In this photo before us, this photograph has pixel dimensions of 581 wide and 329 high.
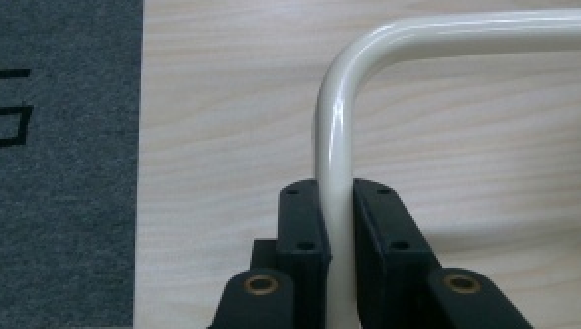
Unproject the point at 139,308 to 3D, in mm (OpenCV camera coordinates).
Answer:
(-69, 66, 195)

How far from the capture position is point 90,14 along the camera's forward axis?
42.15 inches

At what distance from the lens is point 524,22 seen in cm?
9.7

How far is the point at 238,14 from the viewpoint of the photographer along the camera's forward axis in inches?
10.66

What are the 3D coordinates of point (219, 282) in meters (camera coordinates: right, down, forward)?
(-0.034, 0.056, 0.201)

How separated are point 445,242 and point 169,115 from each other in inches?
6.32

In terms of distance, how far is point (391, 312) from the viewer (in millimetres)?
72

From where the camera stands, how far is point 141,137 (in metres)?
0.232

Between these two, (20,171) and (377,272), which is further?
(20,171)

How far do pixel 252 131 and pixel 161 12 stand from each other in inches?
3.97

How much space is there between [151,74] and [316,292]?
0.208 m

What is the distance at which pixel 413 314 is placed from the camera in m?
0.072

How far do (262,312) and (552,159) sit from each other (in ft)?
0.757

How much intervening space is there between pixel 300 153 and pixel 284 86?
4.4cm

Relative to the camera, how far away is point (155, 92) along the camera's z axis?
0.245 metres

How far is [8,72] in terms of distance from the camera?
0.990 meters

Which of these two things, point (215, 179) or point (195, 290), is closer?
point (195, 290)

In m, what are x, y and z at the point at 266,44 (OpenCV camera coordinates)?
(-0.014, -0.071, 0.262)

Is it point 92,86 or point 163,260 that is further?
point 92,86

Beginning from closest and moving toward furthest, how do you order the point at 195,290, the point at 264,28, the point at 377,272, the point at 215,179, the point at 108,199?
the point at 377,272, the point at 195,290, the point at 215,179, the point at 264,28, the point at 108,199

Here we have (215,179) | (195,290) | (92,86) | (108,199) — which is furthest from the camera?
(92,86)

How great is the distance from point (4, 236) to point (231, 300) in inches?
37.30

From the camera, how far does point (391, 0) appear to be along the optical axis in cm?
28.0
